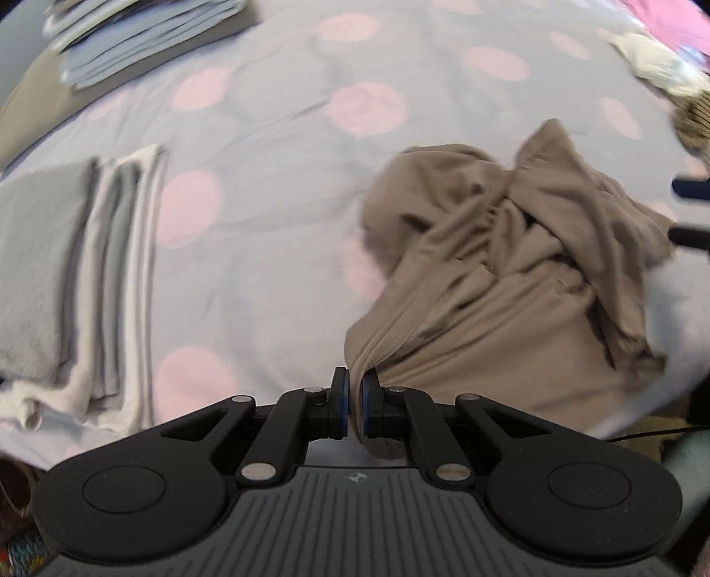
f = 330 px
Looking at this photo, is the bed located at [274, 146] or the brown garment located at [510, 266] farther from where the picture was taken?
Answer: the bed
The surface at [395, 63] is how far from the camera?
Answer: 11.0 inches
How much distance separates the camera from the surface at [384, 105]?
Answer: 10.5 inches
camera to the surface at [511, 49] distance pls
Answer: 11.5 inches
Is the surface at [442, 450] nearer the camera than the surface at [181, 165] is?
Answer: yes
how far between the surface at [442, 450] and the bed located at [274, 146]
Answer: 10.5 inches
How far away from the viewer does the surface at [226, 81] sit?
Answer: 10.9 inches
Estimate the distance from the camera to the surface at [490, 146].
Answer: 10.1 inches
